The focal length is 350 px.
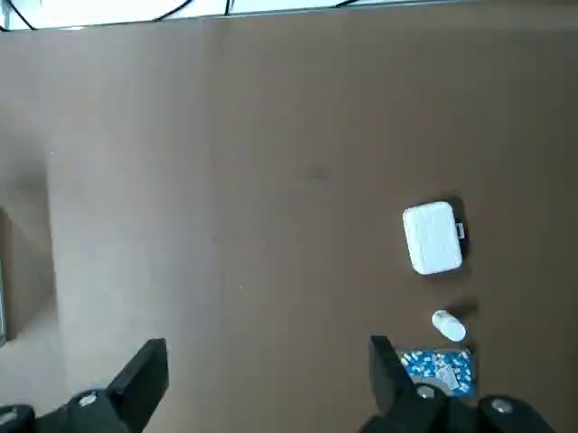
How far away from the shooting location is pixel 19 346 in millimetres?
602

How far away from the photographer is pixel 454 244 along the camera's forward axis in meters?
0.540

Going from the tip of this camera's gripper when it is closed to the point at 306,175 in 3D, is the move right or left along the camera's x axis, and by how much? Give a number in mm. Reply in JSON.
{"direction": "right", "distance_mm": 35}

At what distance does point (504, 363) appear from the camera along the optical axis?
1.925 feet

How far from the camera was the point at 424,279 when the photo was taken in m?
0.579

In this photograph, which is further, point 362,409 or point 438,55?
point 362,409

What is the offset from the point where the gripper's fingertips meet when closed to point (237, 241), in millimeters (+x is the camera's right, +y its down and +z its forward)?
(-78, -16, 425)

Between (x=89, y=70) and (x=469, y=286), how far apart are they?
719 mm

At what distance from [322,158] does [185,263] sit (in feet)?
0.942

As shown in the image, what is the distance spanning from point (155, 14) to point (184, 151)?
221 mm

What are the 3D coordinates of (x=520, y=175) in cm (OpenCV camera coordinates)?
(37.5, -6.9, 56.5)

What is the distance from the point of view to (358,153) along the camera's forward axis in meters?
0.567

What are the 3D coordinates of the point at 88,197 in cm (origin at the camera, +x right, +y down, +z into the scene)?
(-33.7, -3.5, 58.0)

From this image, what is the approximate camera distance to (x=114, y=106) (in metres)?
0.569

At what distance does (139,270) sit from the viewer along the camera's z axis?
0.587 metres

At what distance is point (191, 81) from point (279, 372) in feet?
1.659

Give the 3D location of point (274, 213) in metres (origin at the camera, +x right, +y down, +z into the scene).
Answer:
(-0.026, -0.008, 0.576)

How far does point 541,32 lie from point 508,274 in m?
0.390

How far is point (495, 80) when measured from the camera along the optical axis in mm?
555

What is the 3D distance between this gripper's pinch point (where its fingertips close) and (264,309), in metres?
0.445

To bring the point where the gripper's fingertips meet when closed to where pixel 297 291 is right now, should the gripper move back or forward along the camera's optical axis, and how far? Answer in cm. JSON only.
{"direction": "forward", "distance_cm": 42.9}

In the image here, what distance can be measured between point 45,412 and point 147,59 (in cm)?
63.3

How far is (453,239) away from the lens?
0.539 meters
